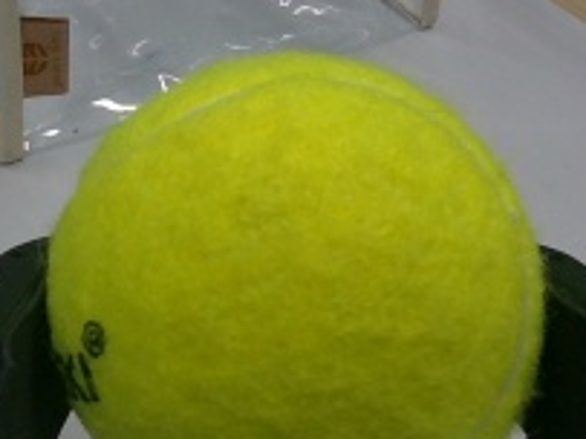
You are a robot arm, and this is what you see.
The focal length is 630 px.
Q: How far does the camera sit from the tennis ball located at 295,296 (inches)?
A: I'd estimate 2.5 in.
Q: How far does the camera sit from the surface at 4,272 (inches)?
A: I'd estimate 3.2 in.
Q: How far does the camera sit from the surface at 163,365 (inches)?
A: I'd estimate 2.6 in.
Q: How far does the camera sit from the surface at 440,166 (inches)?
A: I'd estimate 2.7 in.
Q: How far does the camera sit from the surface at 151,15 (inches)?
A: I'd estimate 12.9 in.
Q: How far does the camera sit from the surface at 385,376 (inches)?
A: I'd estimate 2.5 in.
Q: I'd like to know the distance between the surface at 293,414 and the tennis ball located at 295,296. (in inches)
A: The distance is about 0.5 in.
